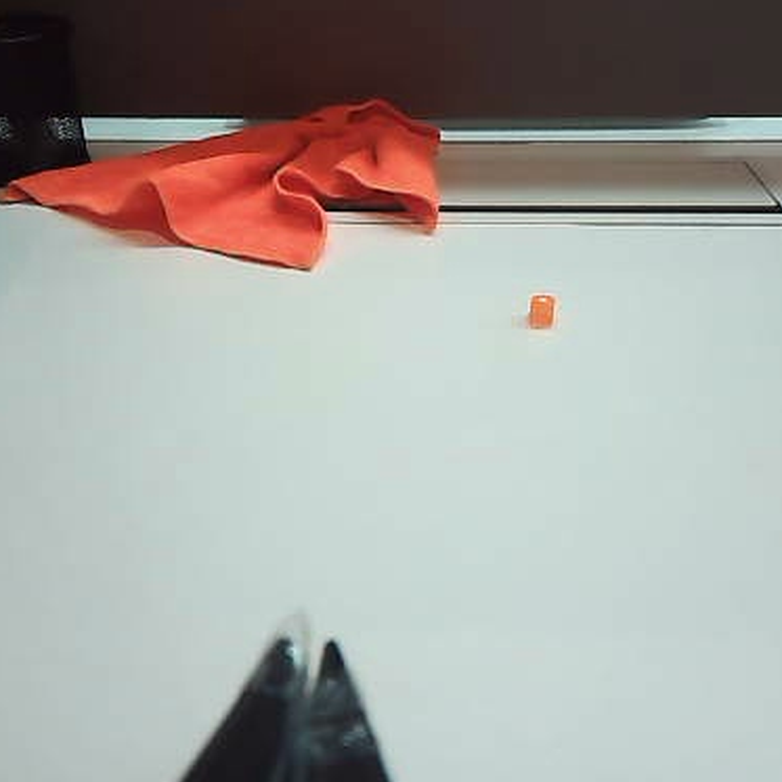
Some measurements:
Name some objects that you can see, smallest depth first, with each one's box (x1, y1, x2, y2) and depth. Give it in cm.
small orange cylinder: [528, 294, 556, 329], 46.7 cm
orange cloth: [0, 99, 440, 268], 59.3 cm

